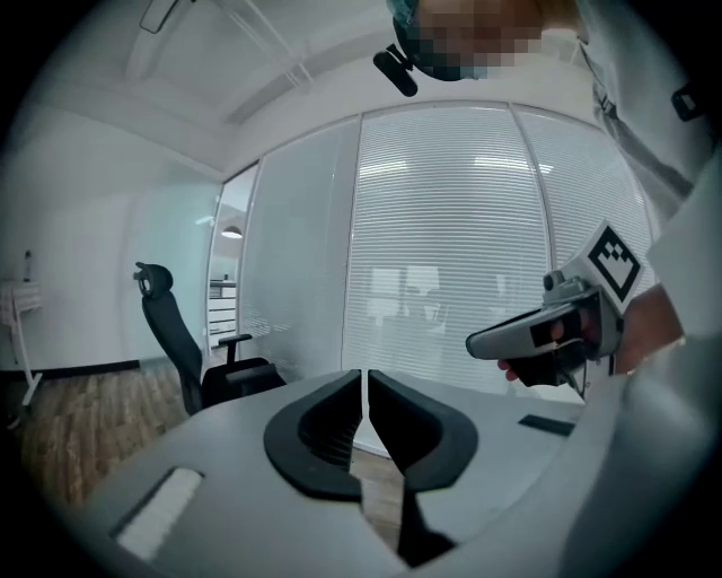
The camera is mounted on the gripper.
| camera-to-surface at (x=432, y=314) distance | 79.6 cm |
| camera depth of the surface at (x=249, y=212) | 137.1 cm |
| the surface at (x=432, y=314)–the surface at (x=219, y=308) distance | 281.7 cm |
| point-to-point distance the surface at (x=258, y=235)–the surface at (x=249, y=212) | 33.7 cm |
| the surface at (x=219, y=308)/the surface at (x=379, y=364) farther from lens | The surface at (x=219, y=308) |
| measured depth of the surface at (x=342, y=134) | 102.9 cm |
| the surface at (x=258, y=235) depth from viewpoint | 129.1 cm |
